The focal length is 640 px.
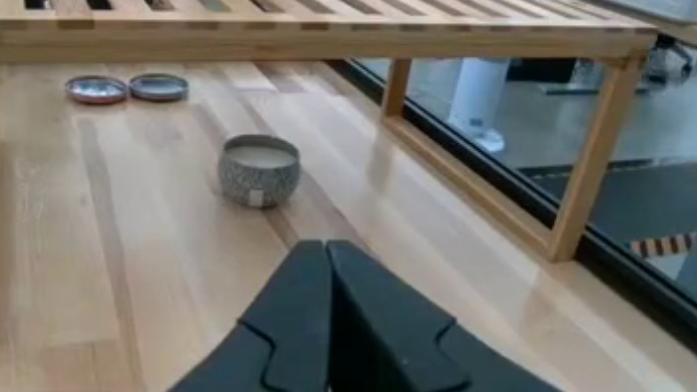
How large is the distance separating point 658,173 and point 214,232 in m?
2.45

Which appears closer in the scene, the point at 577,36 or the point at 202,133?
the point at 577,36

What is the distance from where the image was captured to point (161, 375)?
302mm

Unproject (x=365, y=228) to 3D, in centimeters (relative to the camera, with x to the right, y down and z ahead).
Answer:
(1.0, 2.2, 45.4)

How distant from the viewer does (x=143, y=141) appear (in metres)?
0.51

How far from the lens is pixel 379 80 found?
728 millimetres

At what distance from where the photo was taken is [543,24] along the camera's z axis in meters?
0.37

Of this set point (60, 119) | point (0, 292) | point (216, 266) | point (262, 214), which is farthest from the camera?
point (60, 119)

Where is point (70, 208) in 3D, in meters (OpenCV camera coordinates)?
(-0.184, 0.009, 0.405)

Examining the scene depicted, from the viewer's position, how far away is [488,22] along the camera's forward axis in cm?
35.1

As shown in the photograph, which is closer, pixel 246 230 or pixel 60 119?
pixel 246 230

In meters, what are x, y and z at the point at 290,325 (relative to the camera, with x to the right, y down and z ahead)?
(-0.007, 0.015, 0.073)

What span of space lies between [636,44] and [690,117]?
10.140 feet

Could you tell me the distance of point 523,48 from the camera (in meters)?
0.36

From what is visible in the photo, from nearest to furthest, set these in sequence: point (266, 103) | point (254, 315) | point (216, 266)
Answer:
point (254, 315)
point (216, 266)
point (266, 103)

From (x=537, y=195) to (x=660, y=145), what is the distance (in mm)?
2503

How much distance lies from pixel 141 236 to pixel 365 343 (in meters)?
0.34

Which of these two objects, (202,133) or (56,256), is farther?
(202,133)

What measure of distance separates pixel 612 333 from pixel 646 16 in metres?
0.97

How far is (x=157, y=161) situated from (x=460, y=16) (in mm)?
253

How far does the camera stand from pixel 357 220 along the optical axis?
460 millimetres

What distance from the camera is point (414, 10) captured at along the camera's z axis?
365 mm

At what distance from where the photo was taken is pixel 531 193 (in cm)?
53.1
